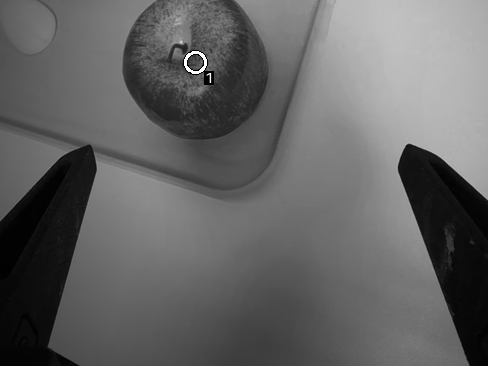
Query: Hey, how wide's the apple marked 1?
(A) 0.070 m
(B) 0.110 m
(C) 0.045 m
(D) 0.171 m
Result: A
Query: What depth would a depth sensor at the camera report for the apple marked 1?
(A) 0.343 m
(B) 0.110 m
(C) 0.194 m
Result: C
